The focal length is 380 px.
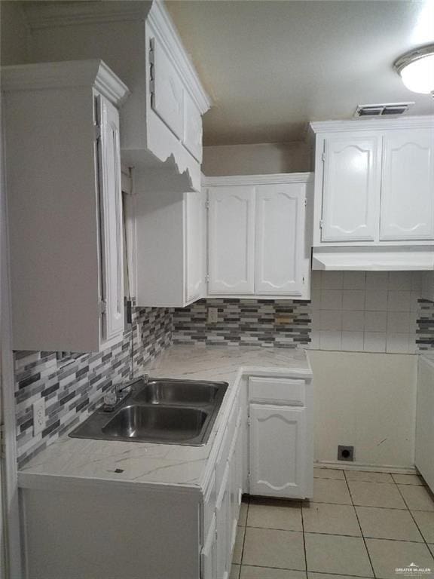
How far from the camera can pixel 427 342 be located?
2.76 m

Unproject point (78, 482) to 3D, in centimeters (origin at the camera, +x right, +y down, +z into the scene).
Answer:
(-44, 61, 122)

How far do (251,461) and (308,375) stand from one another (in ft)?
2.13

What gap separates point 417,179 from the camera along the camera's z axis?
93.6 inches

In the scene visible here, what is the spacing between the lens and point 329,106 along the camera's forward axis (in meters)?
2.20

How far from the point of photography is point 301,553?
2.04 metres

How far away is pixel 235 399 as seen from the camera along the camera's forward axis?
6.66 feet

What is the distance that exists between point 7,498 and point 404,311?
2.61m

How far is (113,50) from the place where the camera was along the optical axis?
4.30ft

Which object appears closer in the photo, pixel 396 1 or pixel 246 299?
pixel 396 1

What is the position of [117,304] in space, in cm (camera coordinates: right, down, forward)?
(-34, 5, 130)

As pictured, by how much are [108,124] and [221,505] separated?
4.92 ft

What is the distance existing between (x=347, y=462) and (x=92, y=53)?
2.96 metres

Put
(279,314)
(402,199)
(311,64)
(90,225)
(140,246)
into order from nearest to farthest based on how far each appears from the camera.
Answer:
(90,225) < (311,64) < (140,246) < (402,199) < (279,314)

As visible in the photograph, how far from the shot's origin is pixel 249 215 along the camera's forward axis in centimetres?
261

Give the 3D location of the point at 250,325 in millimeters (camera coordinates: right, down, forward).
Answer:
(257, 275, 2949)

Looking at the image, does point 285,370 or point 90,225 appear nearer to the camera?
point 90,225

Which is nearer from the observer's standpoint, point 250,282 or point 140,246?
point 140,246

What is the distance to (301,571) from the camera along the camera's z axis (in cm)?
192

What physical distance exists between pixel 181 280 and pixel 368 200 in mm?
1312

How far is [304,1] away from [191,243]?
1.25 meters

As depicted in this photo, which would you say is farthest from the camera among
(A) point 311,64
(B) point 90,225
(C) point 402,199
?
(C) point 402,199

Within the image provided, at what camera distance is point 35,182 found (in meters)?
1.17
